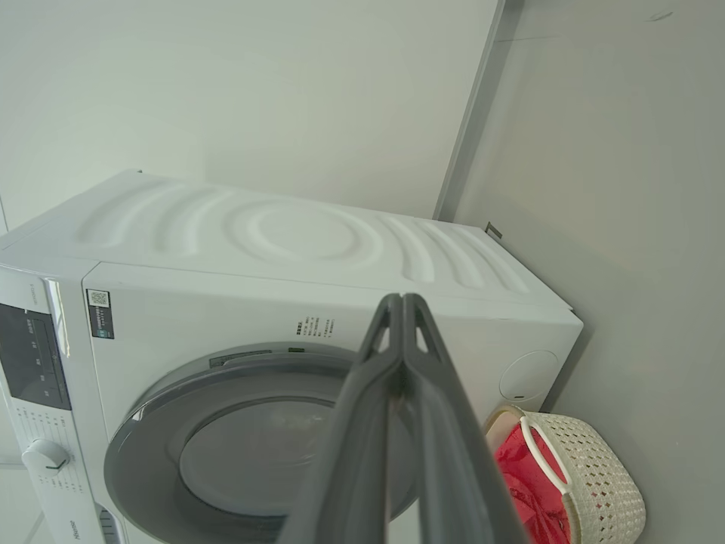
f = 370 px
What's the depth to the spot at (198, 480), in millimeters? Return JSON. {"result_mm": 582}
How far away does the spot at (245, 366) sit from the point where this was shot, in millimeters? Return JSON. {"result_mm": 465}
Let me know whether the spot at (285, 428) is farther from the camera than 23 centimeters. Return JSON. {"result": true}
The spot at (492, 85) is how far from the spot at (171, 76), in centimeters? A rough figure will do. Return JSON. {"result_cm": 76}
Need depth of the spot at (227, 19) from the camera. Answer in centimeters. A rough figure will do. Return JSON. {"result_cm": 85}
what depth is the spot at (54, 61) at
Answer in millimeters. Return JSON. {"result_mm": 863}
